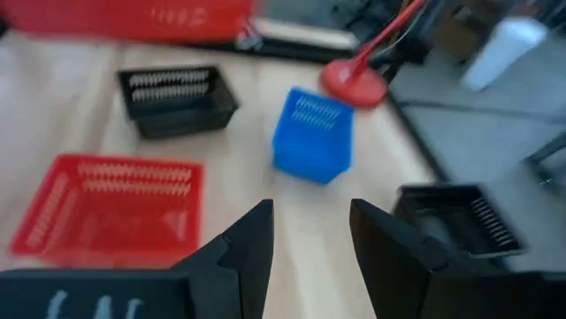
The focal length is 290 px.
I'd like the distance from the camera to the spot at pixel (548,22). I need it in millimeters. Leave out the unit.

3192

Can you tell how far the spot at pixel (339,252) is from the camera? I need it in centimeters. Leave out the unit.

37.0

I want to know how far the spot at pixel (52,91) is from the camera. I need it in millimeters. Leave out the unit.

429

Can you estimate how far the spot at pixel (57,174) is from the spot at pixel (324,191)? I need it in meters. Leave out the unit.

0.326

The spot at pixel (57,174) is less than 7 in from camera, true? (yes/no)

No

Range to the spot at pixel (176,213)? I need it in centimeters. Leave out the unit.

34.8

